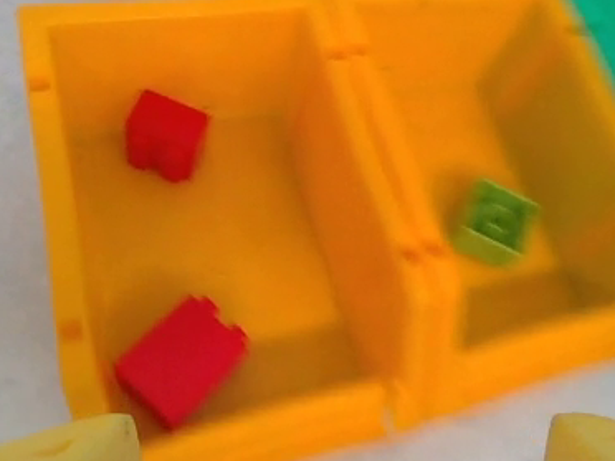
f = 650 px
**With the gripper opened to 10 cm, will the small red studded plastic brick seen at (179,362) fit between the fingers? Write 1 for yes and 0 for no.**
1

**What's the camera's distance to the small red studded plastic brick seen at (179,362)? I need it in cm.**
approximately 24 cm

